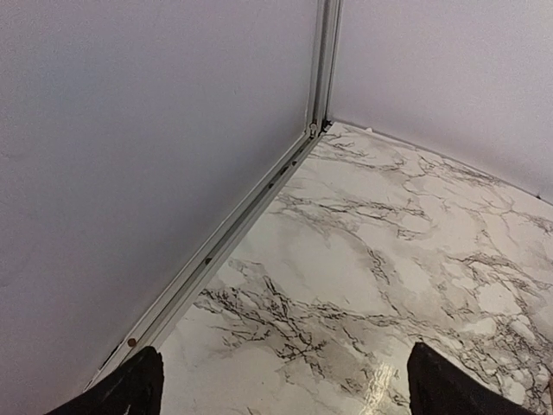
the spot at pixel x=124, y=127 z-depth ... 0.175 metres
the spot at pixel x=102, y=355 z-depth ... 0.210 metres
the spot at pixel x=101, y=119 z-depth ... 0.155 metres
the spot at pixel x=426, y=374 z-depth ... 0.077 metres
the spot at pixel x=157, y=16 z-depth ... 0.157 metres
the spot at pixel x=85, y=173 z-depth ... 0.157 metres
